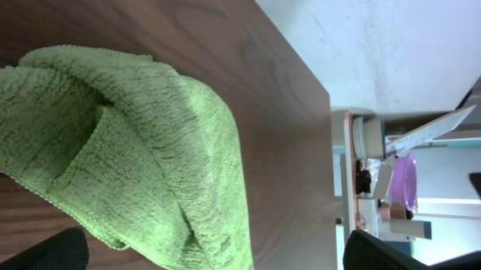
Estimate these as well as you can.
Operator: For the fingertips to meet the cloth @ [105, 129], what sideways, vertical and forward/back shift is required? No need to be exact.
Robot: 2in left, then 1in up, then 2in forward.
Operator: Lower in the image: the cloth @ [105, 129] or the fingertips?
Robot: The fingertips.
